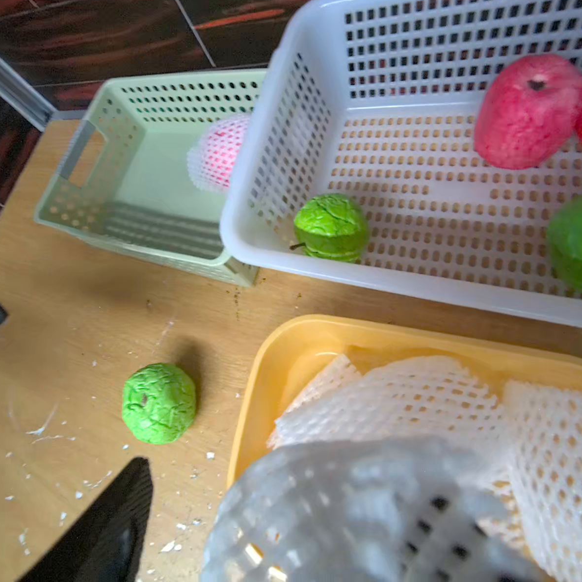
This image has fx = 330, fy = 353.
the green basket at 140,212 distance (gripper tips): 43 centimetres
the white basket at 385,65 distance from viewpoint: 34 centimetres
forward distance from the jaw tips along the gripper's pointing direction to the yellow tray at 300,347: 18 centimetres
the yellow tray left or right of hand: Right
planar gripper move to the white basket at 385,65: 12 centimetres right, 12 centimetres up
